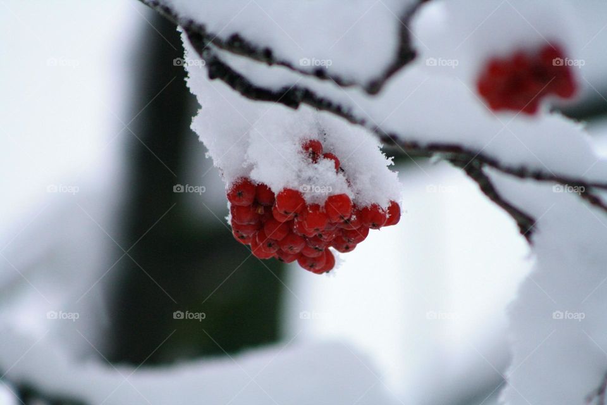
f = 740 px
the clump of snow at pixel <282, 142> camera depth (cm) ... 31.5
point-to-point distance the clump of snow at pixel <282, 142>–the snow-covered berry cluster at pixel <303, 219> (cm) ... 3.5
measured depth of the dark brown branch at pixel <497, 197> (cm) ... 29.5
depth to the snow-covered berry cluster at pixel <303, 219> (cm) ... 32.3
pixel <241, 210> z distance from camera (cm) ... 33.4
pixel <277, 77> camera range (cm) ... 27.9
